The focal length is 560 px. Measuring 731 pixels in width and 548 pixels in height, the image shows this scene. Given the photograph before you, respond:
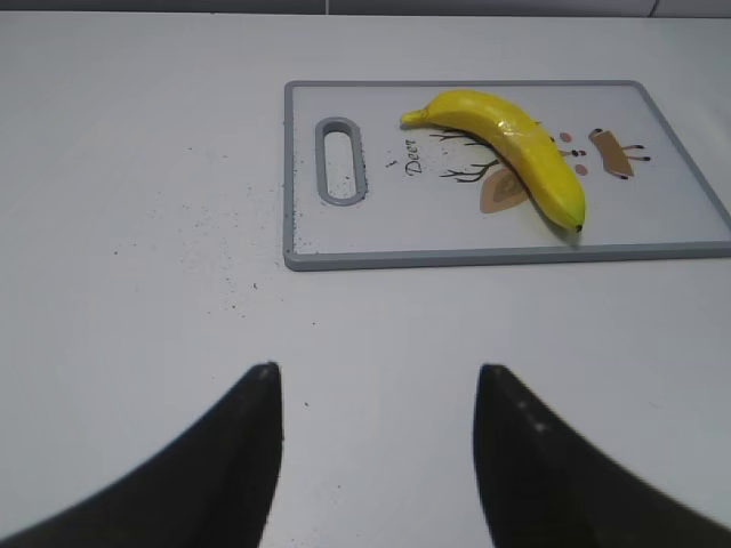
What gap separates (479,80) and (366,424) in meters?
0.375

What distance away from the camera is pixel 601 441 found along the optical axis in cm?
33.7

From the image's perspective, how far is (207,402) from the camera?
0.346 meters

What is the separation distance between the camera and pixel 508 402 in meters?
0.100

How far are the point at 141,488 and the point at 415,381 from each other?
296mm

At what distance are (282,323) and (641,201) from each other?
0.305 m

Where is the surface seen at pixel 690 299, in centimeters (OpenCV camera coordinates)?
(23.0, 3.0, 40.4)

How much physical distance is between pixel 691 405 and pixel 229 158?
391mm

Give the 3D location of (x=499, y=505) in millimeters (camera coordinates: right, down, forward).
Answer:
(24, 45, 102)

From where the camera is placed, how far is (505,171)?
0.474 metres

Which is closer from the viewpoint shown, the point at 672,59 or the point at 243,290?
the point at 243,290

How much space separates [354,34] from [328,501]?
0.481 metres

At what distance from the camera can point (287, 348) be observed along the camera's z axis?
0.370 metres

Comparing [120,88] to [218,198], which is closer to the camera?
[218,198]

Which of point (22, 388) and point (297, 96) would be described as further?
point (297, 96)

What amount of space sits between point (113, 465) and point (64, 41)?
0.468m

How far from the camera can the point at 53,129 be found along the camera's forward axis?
50.1 cm

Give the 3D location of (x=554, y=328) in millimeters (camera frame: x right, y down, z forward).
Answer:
(128, 49, 386)

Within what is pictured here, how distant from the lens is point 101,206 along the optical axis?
44.6 centimetres

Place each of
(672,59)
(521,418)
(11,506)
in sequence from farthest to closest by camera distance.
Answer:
(672,59)
(11,506)
(521,418)

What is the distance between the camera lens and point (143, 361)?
0.362m

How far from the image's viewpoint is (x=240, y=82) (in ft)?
1.812

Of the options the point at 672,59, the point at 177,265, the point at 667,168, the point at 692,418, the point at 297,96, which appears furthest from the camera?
the point at 672,59
